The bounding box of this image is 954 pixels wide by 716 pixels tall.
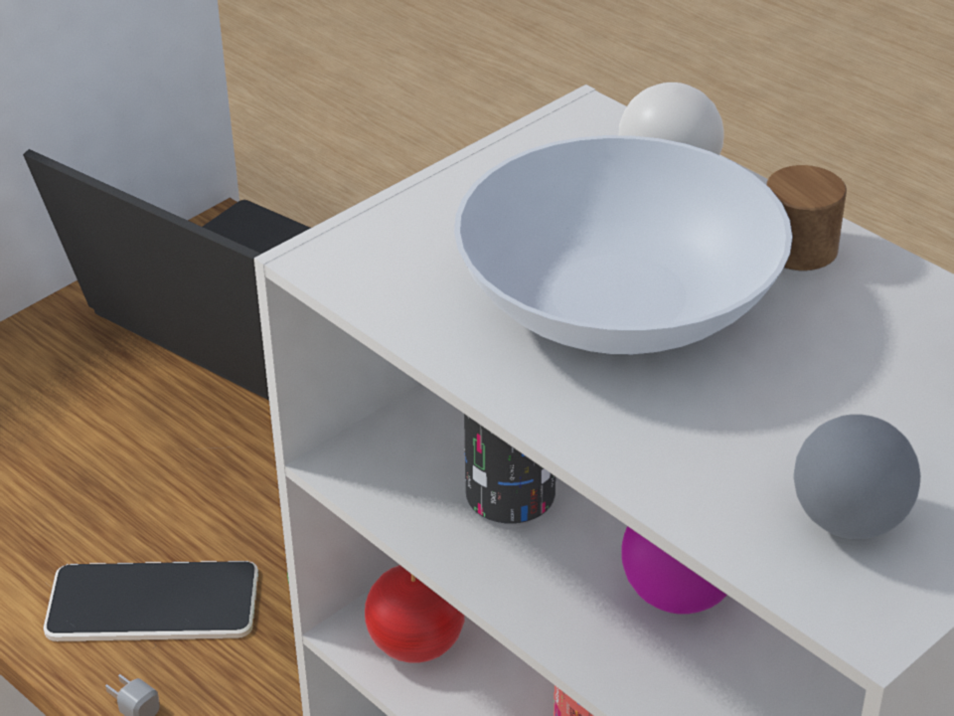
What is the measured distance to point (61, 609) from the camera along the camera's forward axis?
1430mm

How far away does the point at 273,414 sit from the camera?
1088mm

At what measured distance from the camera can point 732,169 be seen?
99.8 centimetres

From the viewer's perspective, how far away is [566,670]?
38.65 inches

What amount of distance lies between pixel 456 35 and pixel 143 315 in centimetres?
210.1

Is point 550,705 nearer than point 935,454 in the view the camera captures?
No

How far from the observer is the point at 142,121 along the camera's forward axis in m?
1.747

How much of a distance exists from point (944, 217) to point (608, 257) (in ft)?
7.470

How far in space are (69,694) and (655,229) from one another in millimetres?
628

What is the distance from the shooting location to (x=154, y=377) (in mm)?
1660

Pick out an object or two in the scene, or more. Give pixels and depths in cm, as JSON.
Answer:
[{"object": "charger", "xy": [136, 698], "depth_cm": 133.7}, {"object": "bowl", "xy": [622, 242], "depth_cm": 101.8}]

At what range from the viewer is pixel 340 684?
1264mm

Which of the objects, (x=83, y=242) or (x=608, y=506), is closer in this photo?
(x=608, y=506)

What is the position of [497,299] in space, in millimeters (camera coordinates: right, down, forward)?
(10, -29, 918)

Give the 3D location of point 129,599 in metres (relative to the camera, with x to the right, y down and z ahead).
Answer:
(-0.272, 0.189, 1.437)

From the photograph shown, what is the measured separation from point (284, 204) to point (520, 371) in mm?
2312

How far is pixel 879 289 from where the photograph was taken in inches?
38.99
